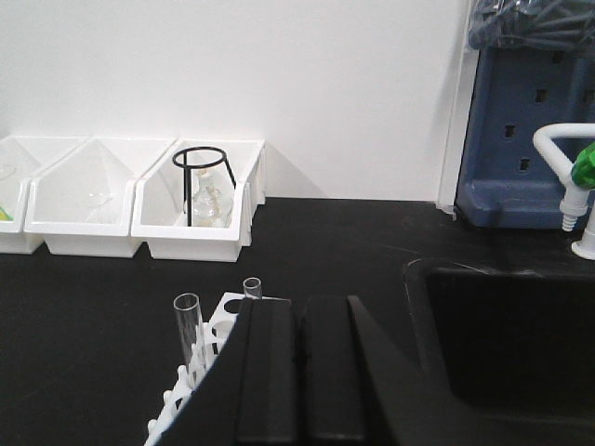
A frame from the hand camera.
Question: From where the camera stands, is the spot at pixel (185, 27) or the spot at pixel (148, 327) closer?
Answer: spot at pixel (148, 327)

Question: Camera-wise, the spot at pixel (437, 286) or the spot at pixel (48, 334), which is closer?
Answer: spot at pixel (48, 334)

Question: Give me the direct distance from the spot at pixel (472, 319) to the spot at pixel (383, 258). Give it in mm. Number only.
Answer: 153

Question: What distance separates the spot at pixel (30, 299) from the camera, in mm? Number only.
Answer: 611

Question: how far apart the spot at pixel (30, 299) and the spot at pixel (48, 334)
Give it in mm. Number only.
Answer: 86

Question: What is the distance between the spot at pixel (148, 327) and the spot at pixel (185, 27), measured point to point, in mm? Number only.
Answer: 461

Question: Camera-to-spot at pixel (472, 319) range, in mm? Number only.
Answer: 668

